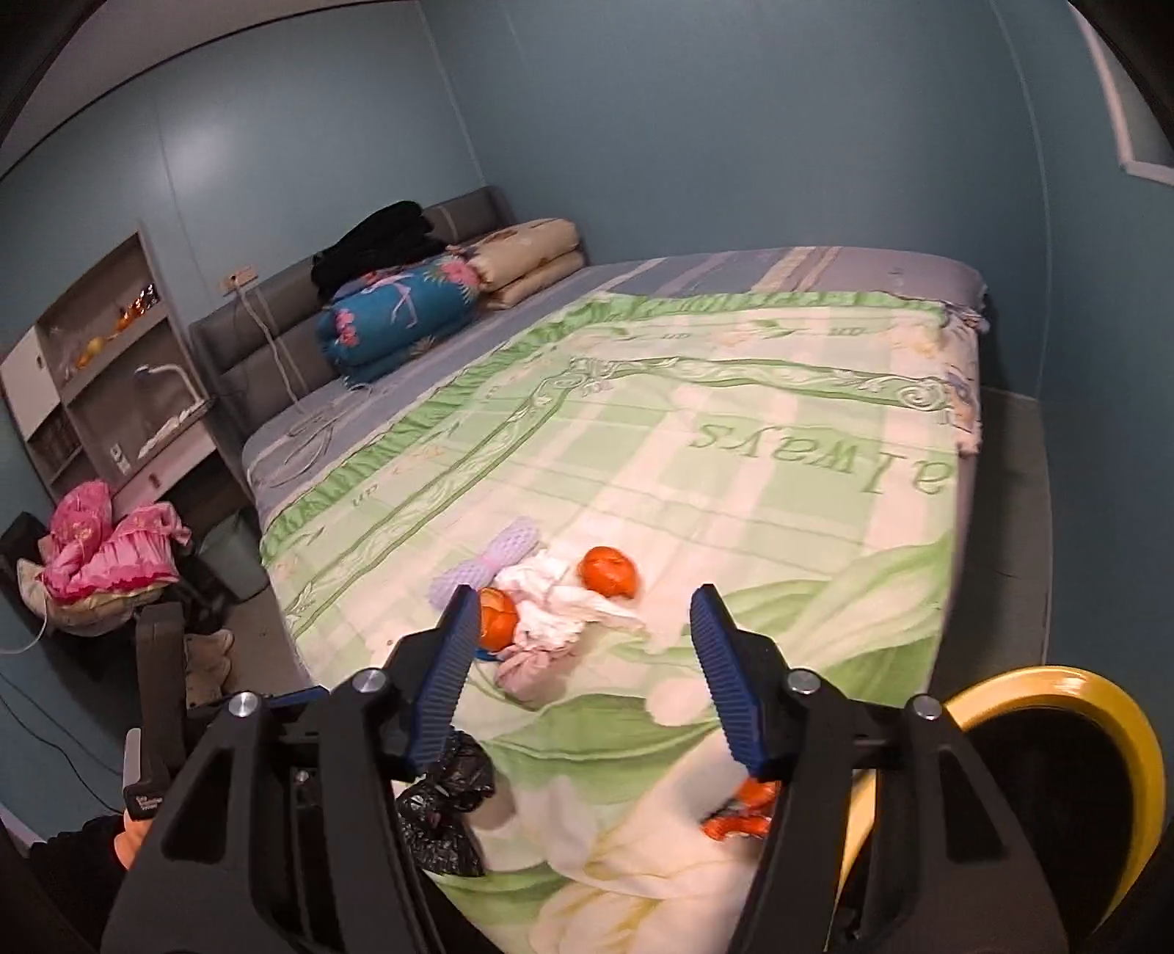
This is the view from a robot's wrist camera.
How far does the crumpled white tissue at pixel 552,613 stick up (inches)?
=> 2.0
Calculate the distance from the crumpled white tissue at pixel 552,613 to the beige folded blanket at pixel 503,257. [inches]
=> 69.3
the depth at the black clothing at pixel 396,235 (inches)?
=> 58.9
